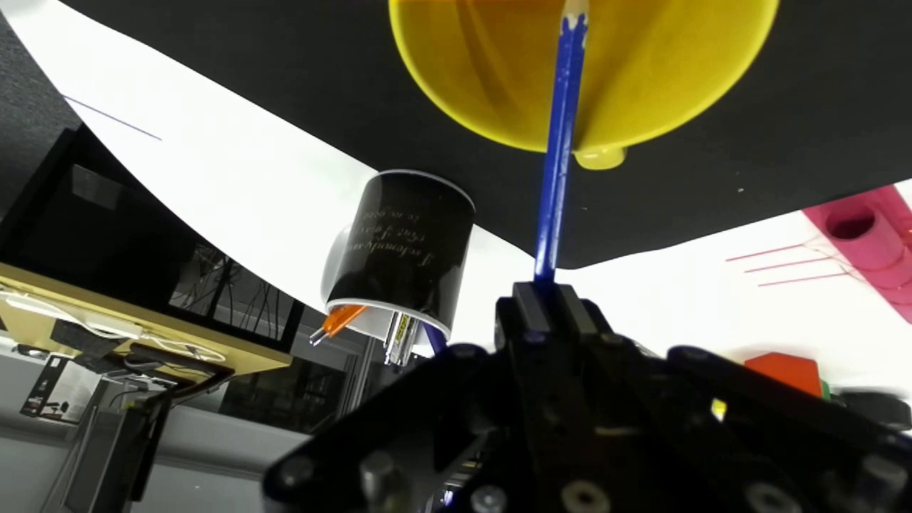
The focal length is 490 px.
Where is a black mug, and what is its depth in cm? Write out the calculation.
Position in the image: (407, 246)
Edges: (349, 234), (464, 262)
Span in the image = sqrt((464 - 349)**2 + (262 - 234)**2) = 118 px
True span ~ 8.1 cm
Distance = focal length * true span / span in the image = 490 * 8.1 / 118 = 33.6 cm
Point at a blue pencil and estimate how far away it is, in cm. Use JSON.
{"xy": [574, 22], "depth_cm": 13.2}
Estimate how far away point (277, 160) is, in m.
0.363
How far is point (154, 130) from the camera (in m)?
0.359
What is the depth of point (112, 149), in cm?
39.7
